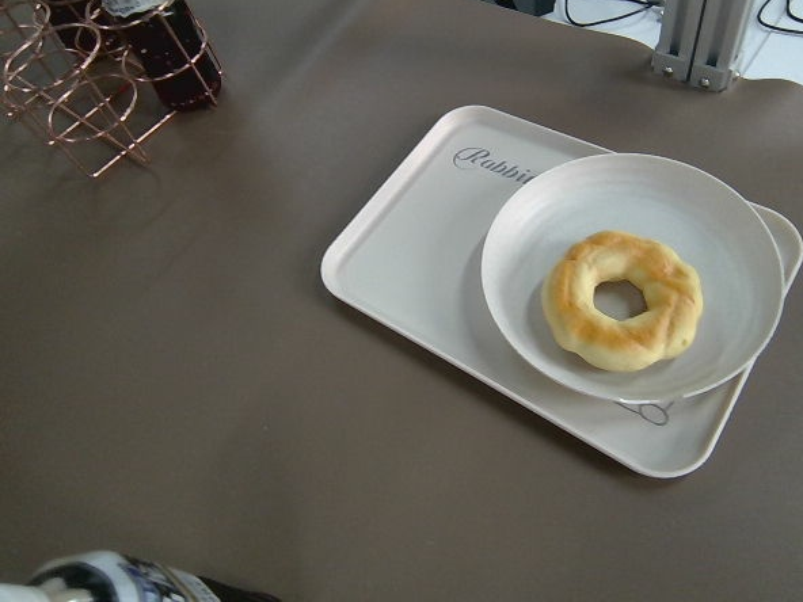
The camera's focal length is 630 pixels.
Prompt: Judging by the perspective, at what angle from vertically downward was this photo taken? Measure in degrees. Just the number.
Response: 32

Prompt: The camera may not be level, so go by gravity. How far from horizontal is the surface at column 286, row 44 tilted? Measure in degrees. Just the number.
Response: 0

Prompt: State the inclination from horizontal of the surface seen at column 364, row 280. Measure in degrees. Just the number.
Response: 1

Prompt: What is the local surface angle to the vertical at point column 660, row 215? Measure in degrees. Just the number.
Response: 84

